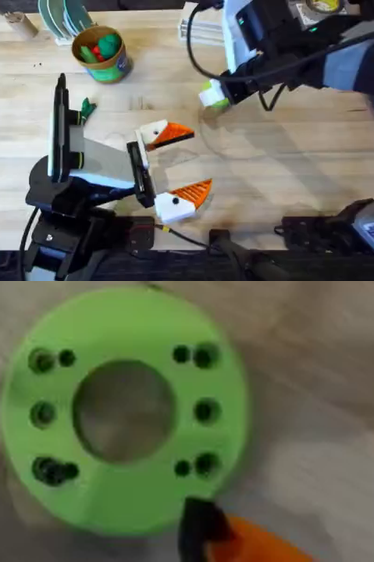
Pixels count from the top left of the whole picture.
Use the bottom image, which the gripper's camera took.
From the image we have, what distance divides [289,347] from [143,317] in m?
0.059

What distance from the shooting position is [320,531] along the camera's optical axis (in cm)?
27.1

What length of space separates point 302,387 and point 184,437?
0.171ft

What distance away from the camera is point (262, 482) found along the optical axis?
26.8cm

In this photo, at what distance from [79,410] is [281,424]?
0.248 ft

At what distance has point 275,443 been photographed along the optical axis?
0.268 m

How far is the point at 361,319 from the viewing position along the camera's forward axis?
0.272m

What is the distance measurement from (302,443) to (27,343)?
0.357ft

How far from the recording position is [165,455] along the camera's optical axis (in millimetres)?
244

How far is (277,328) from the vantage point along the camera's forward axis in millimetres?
268

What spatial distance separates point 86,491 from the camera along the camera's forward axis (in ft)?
0.788

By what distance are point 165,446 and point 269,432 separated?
45mm

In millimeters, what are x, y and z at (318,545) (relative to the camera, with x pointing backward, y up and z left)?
(-271, -48, -49)

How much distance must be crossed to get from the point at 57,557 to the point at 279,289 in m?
0.130

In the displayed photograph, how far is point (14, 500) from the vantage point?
25.5 cm

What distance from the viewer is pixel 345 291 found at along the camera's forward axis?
0.271 metres

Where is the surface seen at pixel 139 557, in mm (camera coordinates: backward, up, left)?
(-262, -52, 18)

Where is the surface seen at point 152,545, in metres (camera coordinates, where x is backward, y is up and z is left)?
(-0.263, -0.048, 0.013)
